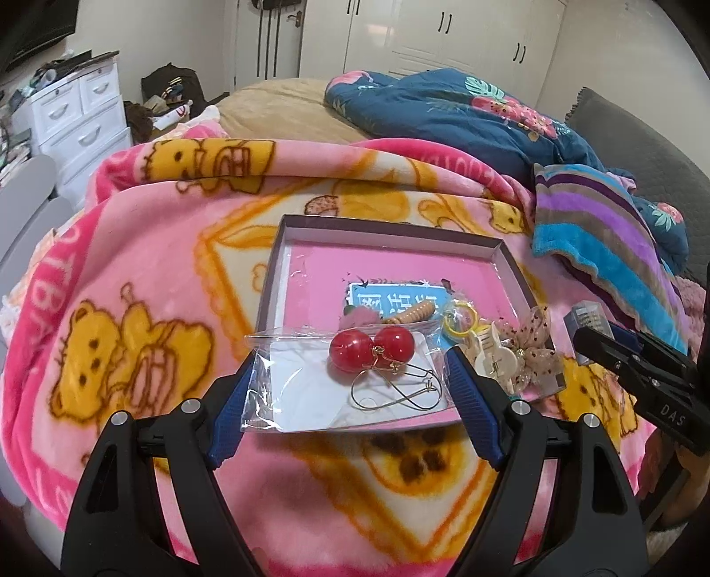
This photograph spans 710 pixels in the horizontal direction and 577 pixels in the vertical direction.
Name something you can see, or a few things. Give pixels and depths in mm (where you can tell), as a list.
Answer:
- blue card (391, 297): 295 mm
- blue floral quilt (443, 106): 502 mm
- pink bear-print blanket (132, 310): 226 mm
- sequined bow (530, 346): 247 mm
- clear zip bag (341, 381)
- shallow cardboard box lid (386, 231): 334 mm

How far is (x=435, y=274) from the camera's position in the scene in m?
0.333

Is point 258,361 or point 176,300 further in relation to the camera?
point 176,300

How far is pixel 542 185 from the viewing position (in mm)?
372

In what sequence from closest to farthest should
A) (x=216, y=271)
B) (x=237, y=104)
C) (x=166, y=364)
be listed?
(x=166, y=364)
(x=216, y=271)
(x=237, y=104)

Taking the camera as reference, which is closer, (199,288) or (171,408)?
(171,408)

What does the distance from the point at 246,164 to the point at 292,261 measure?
17.4 cm

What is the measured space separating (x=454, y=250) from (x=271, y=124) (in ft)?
1.941

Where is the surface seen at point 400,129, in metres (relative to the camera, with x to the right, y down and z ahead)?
(0.104, -0.348, 0.542)

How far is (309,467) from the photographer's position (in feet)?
0.577

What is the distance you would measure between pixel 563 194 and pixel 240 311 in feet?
1.605

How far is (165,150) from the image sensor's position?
0.303 meters

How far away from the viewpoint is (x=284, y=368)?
96 millimetres

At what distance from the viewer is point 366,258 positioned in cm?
33.1

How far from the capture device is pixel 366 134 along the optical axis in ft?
2.162

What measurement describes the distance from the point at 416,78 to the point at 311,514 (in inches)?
33.97

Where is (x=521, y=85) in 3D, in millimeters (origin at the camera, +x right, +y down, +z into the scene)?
(1678, -1990, 1813)

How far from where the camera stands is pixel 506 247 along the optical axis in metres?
0.344
